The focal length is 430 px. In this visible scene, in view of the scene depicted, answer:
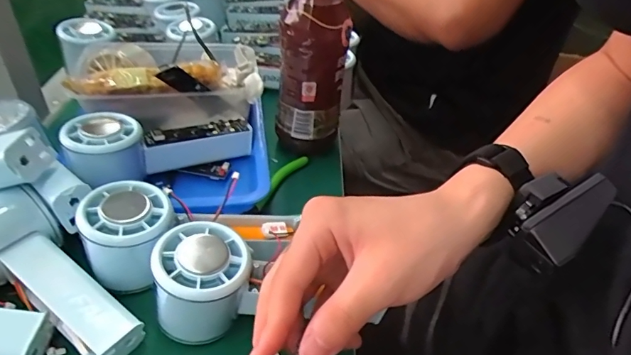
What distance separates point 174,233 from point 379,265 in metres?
0.131

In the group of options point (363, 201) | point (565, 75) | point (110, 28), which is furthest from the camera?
point (110, 28)

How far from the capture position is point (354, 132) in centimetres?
71.4

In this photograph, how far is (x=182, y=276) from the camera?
251 millimetres

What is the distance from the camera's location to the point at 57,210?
0.289 meters

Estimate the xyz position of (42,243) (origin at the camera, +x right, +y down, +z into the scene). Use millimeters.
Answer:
(-180, 44, 285)

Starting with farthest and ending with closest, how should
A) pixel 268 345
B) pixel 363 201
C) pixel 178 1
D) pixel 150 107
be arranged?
1. pixel 178 1
2. pixel 150 107
3. pixel 363 201
4. pixel 268 345

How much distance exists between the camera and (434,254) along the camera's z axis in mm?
217

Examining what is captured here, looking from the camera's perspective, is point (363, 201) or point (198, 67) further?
point (198, 67)

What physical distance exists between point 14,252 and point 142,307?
0.086m

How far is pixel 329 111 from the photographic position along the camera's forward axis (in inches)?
15.97

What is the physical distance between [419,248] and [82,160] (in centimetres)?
26.3

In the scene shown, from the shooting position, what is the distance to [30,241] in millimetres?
282

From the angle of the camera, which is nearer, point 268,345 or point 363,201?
point 268,345

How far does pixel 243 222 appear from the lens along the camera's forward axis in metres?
0.325

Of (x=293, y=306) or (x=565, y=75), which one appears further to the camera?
(x=565, y=75)

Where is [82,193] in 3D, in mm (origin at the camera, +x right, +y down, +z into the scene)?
(-157, 11, 292)

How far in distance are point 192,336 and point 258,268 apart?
0.057m

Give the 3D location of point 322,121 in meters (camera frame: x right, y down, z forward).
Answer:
(0.006, -0.052, 0.407)

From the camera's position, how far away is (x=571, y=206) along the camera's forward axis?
0.802ft

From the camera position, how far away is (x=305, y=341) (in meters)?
0.212

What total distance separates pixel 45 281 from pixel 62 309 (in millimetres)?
23
